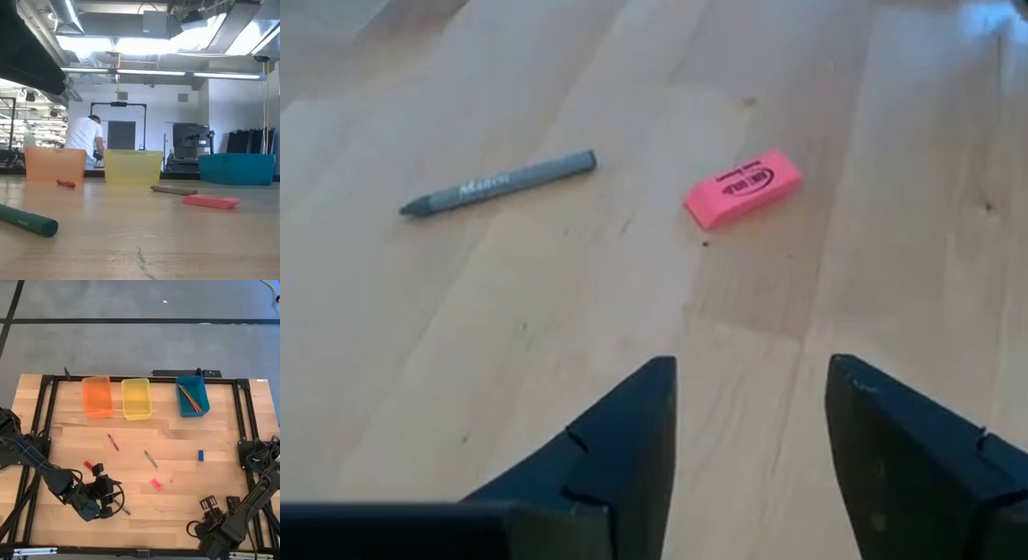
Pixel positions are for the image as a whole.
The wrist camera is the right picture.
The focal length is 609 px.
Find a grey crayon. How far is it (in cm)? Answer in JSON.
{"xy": [498, 182], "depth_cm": 27.4}
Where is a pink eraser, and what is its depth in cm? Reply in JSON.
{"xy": [742, 189], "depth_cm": 26.6}
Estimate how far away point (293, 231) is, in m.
0.27
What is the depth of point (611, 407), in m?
0.09
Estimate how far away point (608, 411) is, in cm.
8.4
